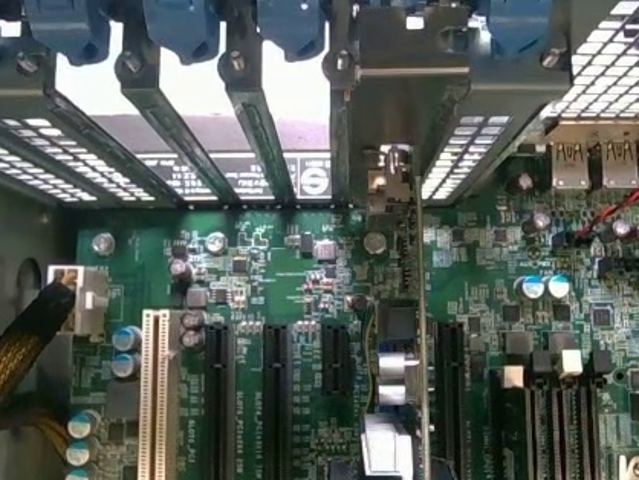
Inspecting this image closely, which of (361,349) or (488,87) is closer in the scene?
(488,87)

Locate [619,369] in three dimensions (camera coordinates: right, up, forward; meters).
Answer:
(0.109, -0.047, 0.213)

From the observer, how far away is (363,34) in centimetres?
11.4

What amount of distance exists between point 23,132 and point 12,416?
3.60 inches

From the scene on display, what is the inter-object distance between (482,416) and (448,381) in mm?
18

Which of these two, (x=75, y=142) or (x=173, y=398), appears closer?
(x=75, y=142)

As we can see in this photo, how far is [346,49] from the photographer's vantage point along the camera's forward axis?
11.7 centimetres

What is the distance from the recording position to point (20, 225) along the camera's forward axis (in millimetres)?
201

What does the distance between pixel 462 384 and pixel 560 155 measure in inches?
3.46

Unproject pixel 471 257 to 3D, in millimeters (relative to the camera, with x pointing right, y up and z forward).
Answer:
(56, -7, 221)

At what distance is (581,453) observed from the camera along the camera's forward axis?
0.675 ft

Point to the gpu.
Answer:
(396, 338)

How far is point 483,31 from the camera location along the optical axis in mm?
115

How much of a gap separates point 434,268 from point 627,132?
0.081m

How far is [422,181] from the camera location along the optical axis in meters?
0.181

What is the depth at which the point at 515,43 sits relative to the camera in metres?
0.110

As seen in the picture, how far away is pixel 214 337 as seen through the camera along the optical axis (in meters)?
0.216
